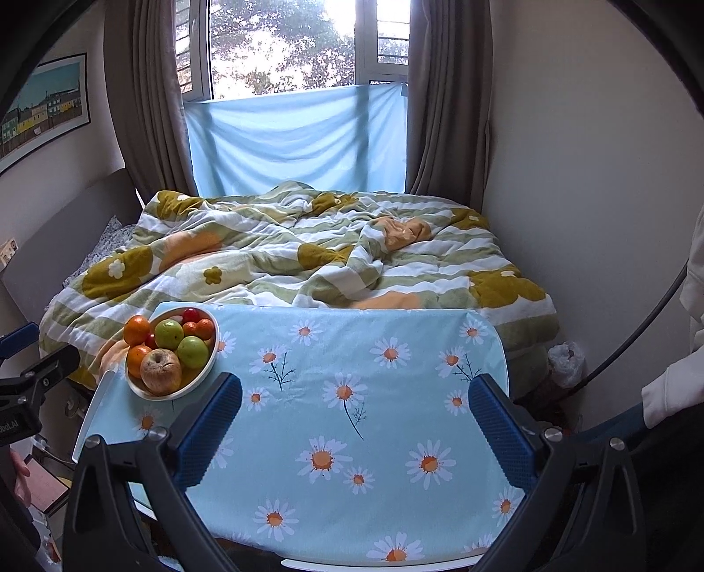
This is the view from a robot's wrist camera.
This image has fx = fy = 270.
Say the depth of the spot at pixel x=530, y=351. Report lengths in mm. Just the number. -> 621
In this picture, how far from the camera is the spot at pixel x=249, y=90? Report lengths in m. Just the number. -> 1.12
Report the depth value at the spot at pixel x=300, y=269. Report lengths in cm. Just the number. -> 86
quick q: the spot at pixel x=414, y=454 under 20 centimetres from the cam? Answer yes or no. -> No.
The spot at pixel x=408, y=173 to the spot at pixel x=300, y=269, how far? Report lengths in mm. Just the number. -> 964
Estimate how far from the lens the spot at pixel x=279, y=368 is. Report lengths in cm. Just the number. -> 40
